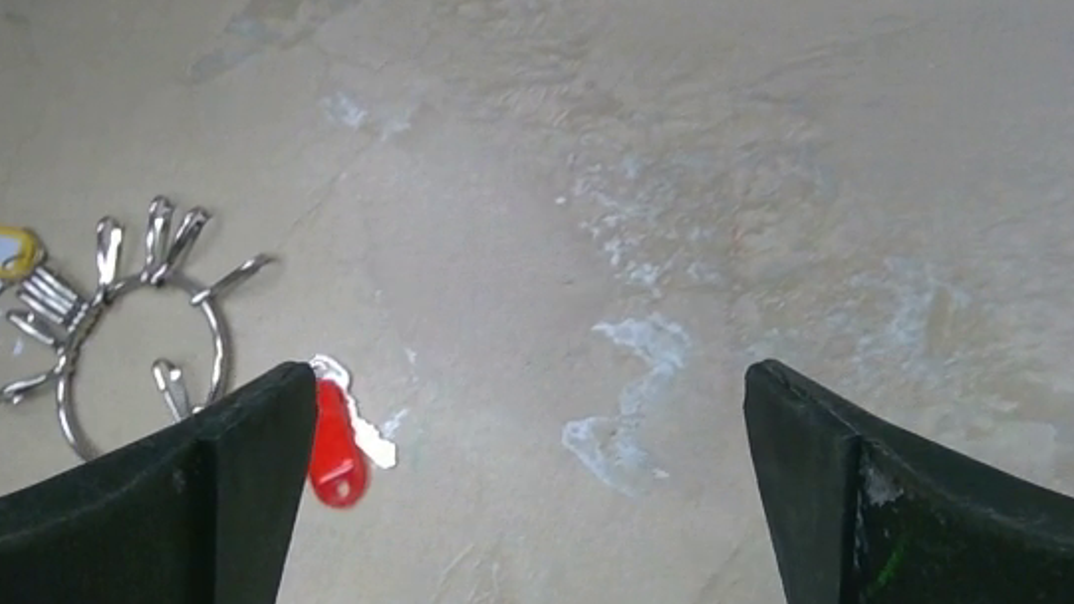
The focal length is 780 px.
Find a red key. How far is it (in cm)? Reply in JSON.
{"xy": [338, 465], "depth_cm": 28.5}
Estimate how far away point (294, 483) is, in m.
0.135
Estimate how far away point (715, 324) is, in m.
0.259
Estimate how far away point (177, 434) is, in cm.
10.3
